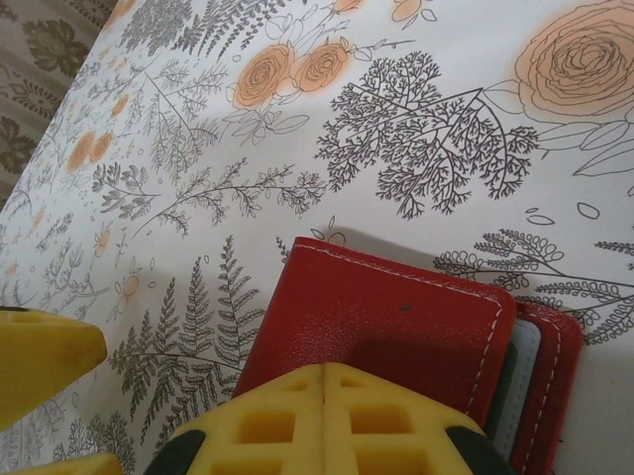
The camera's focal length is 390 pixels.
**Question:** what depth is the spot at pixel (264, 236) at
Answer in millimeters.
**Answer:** 134 mm from the camera.

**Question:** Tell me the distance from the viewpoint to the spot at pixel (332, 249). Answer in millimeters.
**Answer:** Depth: 103 mm.

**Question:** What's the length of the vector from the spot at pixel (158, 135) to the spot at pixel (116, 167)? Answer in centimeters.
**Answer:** roughly 3.8 cm

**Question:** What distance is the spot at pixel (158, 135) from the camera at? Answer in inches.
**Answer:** Roughly 8.0 in.

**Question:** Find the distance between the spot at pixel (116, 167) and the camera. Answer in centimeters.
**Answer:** Approximately 21.9 cm.

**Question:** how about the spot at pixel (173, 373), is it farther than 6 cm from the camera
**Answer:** yep

